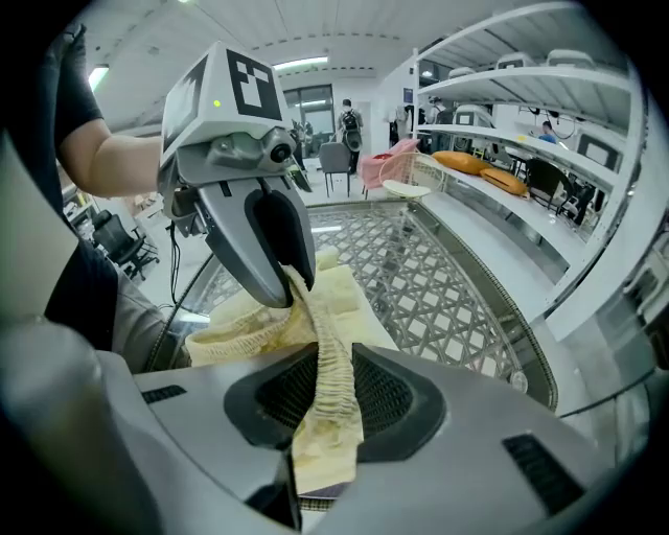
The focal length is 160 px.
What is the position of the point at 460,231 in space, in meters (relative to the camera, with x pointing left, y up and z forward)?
(-1.134, 0.327, 1.212)

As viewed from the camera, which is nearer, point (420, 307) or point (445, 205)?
point (420, 307)

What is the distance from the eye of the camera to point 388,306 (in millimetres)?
231

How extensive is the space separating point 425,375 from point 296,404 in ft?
0.238

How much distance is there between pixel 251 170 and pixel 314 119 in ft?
19.595

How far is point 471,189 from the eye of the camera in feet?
5.700

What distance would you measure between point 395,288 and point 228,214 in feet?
0.807

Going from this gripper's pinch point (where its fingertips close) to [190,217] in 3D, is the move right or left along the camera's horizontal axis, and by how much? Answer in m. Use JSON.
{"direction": "left", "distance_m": 0.128}

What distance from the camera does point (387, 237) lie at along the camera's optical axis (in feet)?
1.195

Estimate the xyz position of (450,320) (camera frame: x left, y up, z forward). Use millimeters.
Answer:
(-169, -78, 199)

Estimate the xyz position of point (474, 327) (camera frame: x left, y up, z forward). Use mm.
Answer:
(-205, -89, 183)

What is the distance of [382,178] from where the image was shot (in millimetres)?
1731

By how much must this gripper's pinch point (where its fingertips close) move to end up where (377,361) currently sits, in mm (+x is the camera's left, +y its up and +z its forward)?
(-30, 1, -27)

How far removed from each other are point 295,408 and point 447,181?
2808 mm

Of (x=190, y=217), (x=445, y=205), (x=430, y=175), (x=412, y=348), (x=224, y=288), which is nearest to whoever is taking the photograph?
(x=190, y=217)

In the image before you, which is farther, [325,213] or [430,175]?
[430,175]

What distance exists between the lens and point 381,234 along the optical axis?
0.377 meters

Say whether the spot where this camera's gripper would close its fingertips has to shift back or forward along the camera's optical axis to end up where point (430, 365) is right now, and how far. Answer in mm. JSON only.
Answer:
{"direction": "back", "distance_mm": 41}

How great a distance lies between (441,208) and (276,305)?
2035 mm

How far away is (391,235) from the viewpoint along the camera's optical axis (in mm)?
368

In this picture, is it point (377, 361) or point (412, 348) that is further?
point (412, 348)

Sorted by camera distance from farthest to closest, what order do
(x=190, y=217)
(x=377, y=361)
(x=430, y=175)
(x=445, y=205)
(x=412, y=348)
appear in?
(x=430, y=175) > (x=445, y=205) > (x=412, y=348) > (x=190, y=217) > (x=377, y=361)

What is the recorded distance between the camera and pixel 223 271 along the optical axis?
1.071 feet

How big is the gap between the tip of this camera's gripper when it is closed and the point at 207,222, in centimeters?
11.5

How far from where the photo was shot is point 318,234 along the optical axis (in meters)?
0.399

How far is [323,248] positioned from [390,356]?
29.3cm

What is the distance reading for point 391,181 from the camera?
57.55 inches
